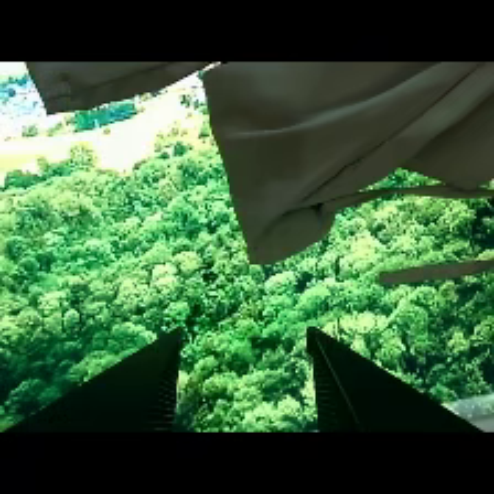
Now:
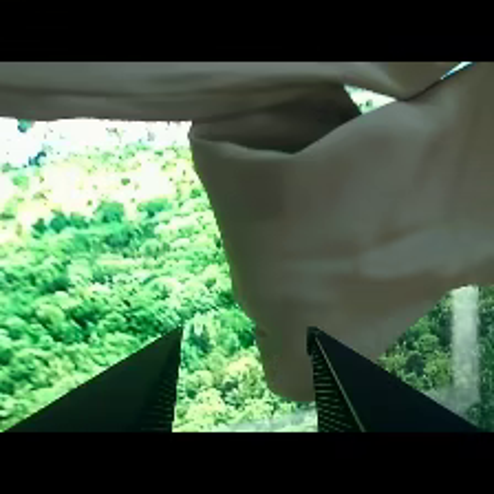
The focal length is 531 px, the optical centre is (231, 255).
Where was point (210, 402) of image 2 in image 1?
[364, 238]
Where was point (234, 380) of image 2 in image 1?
[381, 222]
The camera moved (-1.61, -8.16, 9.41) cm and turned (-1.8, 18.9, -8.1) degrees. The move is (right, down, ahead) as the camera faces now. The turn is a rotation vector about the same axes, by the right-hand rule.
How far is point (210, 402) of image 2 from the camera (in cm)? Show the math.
In image 1: (364, 238)
Lens distortion: small
With the camera's turn undone = (364, 238) rotated by (1.8, -18.9, 8.1) degrees = (189, 228)
Disparity in y = 228 - 402 = -174 px
Pixels from centre = 228 - 255 = -27 px
Depth = (focal length · move down - pixels from centre · move ahead) / disparity = (531 · (-8.16) - (-27) · 9.41) / (-174) = (-4332.96 - (-254.07)) / (-174) = -4078.89 / (-174) = 23.4 cm
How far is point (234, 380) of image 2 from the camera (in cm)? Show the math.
In image 1: (381, 222)
Lens distortion: small
With the camera's turn undone = (381, 222) rotated by (1.8, -18.9, 8.1) degrees = (207, 215)
Disparity in y = 215 - 380 = -165 px
Pixels from centre = 215 - 255 = -40 px
Depth = (focal length · move down - pixels from centre · move ahead) / disparity = (531 · (-8.16) - (-40) · 9.41) / (-165) = (-4332.96 - (-376.4)) / (-165) = -3956.56 / (-165) = 24.0 cm
